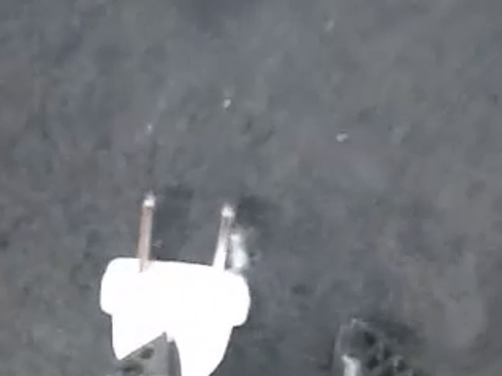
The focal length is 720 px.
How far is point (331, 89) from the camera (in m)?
0.12
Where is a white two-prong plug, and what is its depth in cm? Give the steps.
Position in the image: (192, 303)
Opposite edges: (109, 263), (231, 330)
Apparent size = √((231 - 109)² + (330 - 263)²) = 139 px
Real size ≈ 2.4 cm
Distance = focal length × real size / apparent size = 720 × 2.4 / 139 = 12.4 cm
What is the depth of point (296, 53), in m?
0.12
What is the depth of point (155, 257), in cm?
12.6
